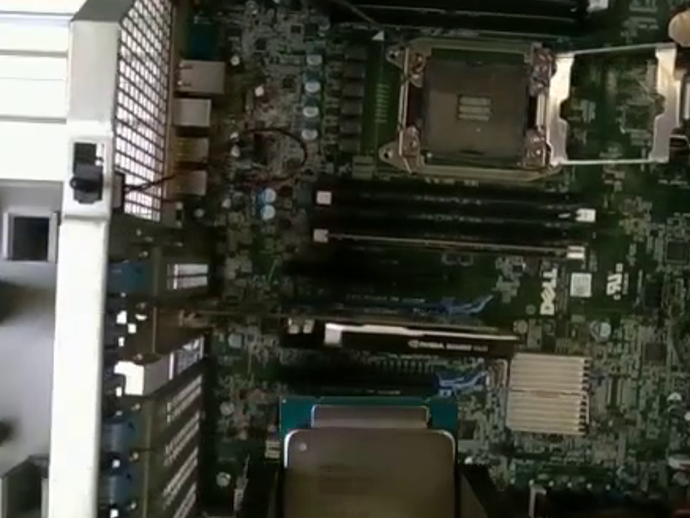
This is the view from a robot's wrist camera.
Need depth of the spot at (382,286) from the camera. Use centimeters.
36.0 centimeters.

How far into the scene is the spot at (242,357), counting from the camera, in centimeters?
35.7 centimeters.

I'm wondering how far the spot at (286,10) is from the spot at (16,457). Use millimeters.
313 millimeters.

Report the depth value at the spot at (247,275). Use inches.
14.1 inches.

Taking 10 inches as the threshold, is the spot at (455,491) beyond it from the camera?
No.

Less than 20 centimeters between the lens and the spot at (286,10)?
No.

